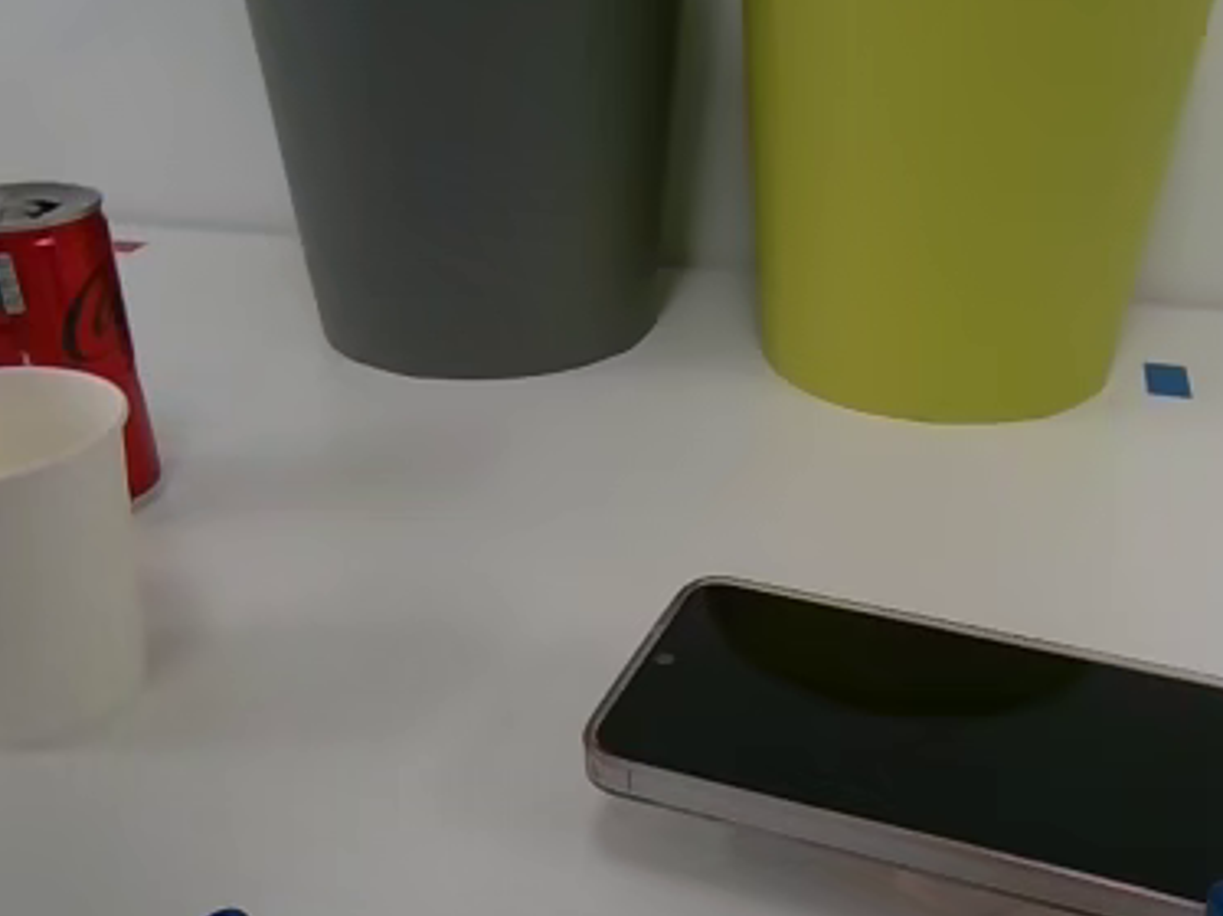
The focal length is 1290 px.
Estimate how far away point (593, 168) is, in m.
0.528
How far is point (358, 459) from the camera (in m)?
0.485
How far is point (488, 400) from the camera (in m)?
0.534
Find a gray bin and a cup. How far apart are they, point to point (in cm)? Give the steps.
Gray bin: pixel (465, 47), depth ≈ 47.7 cm
Cup: pixel (47, 613), depth ≈ 31.5 cm
Gap across the image ≈ 21.6 cm
Depth gap = 47.7 - 31.5 = 16.2 cm
Distance = √(gap across the image² + depth gap²) = √(21.6² + 16.2²) = 27.0 cm
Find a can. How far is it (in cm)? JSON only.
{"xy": [17, 273], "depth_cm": 38.6}
